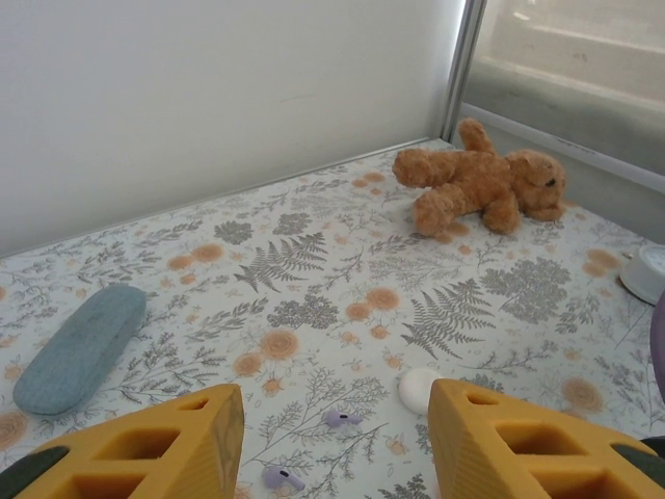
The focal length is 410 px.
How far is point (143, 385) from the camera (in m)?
0.408
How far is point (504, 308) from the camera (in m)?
0.522
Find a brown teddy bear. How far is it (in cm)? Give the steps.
Location: (470, 181)
Opposite edges: (464, 119), (496, 232)
Apparent size = sqrt((496 - 464)^2 + (232 - 119)^2) = 117 px
True size: about 20.3 cm
Depth = focal length * true size / apparent size = 410 * 20.3 / 117 = 71.1 cm
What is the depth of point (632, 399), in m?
0.424
